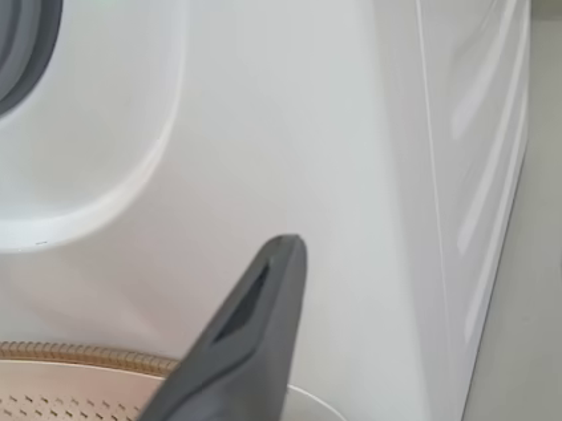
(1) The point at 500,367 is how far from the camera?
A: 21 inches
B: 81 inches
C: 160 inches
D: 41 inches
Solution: A
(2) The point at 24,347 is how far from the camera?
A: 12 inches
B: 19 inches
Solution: B
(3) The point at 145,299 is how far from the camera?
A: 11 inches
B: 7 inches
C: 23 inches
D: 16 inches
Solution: D
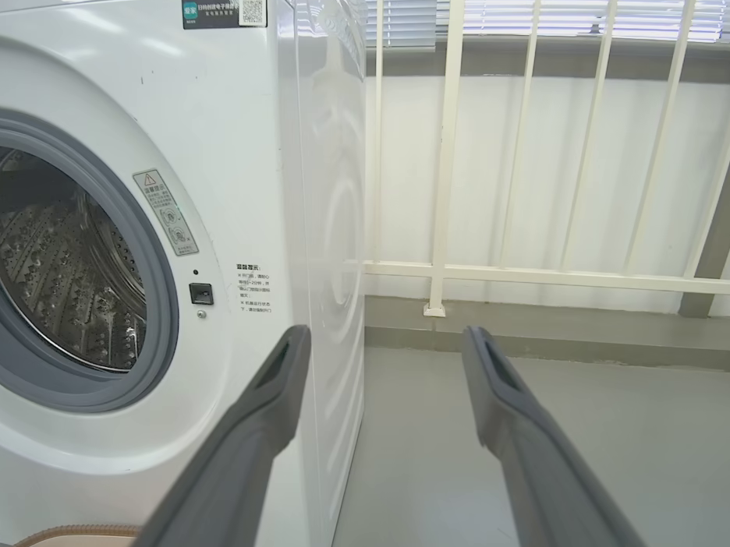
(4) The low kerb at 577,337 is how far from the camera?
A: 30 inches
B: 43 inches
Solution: B
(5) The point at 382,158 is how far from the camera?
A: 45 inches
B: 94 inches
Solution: A
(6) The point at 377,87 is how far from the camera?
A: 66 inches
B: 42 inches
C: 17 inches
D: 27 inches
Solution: B
